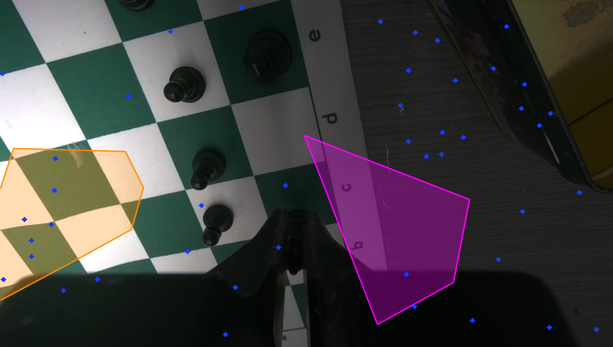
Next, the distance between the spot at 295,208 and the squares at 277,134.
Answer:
The distance is about 0.042 metres.
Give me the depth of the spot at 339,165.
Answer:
About 0.172 metres from the camera.
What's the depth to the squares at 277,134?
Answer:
Around 0.165 metres.
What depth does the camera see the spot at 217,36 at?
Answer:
Its depth is about 0.146 metres.
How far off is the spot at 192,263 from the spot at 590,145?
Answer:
0.202 metres or so.
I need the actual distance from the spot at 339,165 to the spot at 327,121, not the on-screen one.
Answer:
I'd say 0.024 metres.
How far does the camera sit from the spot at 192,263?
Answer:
0.196 metres or so.
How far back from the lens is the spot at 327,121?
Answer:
It's 0.162 metres away.
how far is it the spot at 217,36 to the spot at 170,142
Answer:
Roughly 0.055 metres.
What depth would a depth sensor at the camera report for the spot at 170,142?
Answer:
It's roughly 0.166 metres from the lens.
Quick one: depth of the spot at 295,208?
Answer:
Around 0.182 metres.
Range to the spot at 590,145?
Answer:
Somewhere near 0.144 metres.
